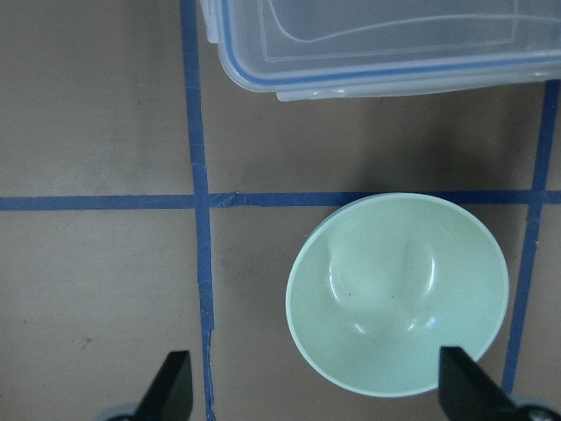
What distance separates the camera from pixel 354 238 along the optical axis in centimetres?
29.0

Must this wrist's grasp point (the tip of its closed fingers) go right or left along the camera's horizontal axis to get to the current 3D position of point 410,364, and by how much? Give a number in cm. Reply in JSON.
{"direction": "right", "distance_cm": 7.6}

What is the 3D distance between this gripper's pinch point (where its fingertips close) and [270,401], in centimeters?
19.8

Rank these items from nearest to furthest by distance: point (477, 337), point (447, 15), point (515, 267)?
point (447, 15) < point (477, 337) < point (515, 267)

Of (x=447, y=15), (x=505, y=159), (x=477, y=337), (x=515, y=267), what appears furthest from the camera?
(x=515, y=267)

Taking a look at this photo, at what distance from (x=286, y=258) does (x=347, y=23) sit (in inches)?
6.57

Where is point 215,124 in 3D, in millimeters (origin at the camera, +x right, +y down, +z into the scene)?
(-45, -58, 275)

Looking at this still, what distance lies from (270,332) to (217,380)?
6.0 centimetres

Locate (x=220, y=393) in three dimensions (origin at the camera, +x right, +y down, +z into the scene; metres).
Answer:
(-0.050, 0.147, 0.329)

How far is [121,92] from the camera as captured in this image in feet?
0.884

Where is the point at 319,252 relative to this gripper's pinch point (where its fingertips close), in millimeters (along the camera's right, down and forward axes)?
(14, -29, 123)

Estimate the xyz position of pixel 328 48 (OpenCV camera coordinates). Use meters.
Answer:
(0.022, -0.076, 0.192)

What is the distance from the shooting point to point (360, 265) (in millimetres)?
297

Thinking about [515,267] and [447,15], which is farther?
[515,267]

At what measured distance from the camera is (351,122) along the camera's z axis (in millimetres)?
275

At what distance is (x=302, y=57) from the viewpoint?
0.632ft

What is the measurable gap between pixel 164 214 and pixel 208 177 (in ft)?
0.137

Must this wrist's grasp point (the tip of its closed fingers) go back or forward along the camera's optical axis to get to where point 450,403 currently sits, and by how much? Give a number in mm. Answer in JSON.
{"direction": "back", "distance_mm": 25}

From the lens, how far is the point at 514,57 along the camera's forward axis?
0.192 meters

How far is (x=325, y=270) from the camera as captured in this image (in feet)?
0.961

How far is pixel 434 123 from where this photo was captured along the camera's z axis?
10.84 inches

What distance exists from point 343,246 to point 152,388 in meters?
0.193

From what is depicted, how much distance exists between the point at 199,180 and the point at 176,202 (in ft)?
0.076

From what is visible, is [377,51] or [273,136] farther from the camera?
[273,136]

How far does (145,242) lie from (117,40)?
5.39 inches

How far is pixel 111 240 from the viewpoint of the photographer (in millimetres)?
296
